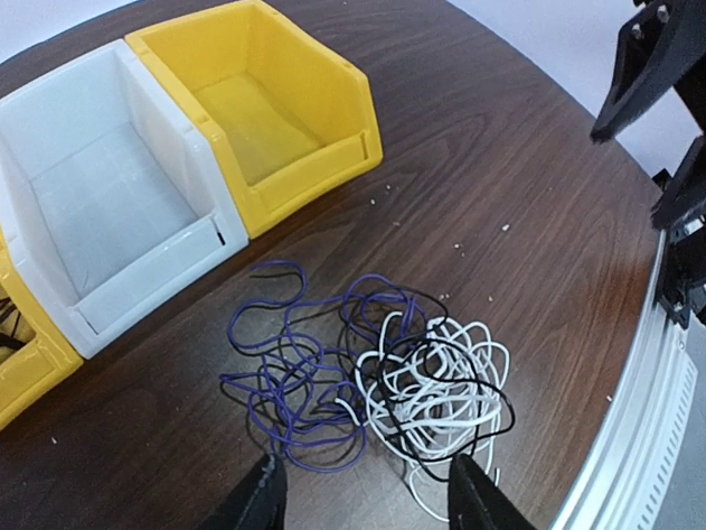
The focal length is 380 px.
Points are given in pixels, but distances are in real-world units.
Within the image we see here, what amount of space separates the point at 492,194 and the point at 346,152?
0.16 metres

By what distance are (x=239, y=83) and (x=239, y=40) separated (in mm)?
42

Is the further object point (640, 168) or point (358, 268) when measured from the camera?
point (640, 168)

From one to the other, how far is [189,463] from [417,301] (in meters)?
0.18

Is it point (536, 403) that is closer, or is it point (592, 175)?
point (536, 403)

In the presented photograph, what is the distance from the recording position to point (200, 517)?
169 millimetres

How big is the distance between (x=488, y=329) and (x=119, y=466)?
267 mm

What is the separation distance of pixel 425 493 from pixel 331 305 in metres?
0.14

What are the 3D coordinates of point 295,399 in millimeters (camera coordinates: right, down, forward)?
(-34, 80, 214)

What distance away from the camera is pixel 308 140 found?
0.30 meters

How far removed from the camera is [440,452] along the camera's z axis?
0.22m

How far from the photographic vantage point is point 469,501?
6.9 cm

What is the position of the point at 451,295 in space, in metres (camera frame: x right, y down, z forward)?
(0.073, 0.022, 0.272)

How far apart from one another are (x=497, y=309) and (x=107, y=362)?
27.7 centimetres

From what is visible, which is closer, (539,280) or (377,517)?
(377,517)

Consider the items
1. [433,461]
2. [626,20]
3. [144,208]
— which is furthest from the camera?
[626,20]

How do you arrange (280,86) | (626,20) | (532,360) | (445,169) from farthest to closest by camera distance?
1. (626,20)
2. (445,169)
3. (280,86)
4. (532,360)

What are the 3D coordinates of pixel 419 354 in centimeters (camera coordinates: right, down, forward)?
(4.4, 6.0, 24.3)

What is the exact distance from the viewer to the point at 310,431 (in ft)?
0.68

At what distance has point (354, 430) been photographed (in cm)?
21.3

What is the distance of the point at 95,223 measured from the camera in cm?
22.5

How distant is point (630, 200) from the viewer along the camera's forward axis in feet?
1.35

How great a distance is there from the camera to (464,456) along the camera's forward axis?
0.08 m
